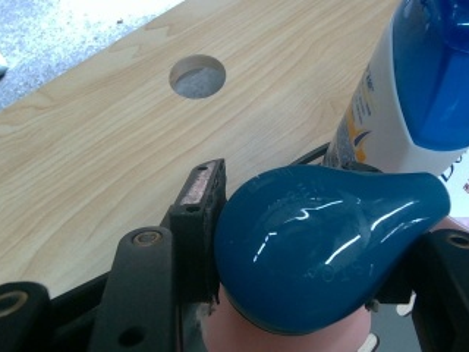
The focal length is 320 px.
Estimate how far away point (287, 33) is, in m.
0.303
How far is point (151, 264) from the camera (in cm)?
6.4
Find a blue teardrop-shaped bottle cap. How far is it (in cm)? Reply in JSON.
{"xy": [320, 225], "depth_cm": 7.4}
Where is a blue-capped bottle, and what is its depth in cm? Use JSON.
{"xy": [463, 49], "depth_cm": 8.0}
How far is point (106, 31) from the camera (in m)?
1.125
